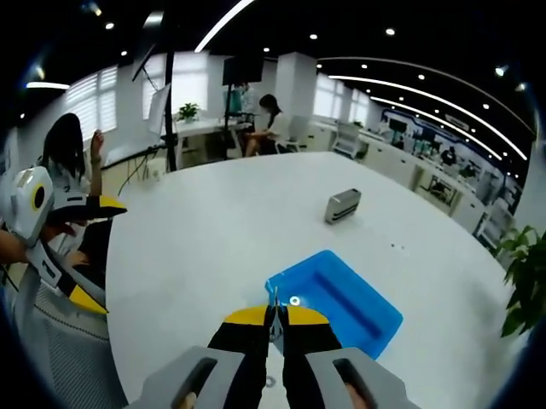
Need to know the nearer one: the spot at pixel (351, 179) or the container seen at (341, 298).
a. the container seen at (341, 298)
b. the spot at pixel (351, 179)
a
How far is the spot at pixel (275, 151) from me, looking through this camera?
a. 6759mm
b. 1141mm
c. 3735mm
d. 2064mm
d
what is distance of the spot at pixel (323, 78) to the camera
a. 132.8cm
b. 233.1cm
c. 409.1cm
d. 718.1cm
c
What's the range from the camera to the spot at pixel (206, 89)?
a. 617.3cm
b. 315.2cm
b
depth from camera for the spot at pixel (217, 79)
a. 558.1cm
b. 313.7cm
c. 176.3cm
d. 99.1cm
b
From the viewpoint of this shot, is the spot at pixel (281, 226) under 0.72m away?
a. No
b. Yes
b
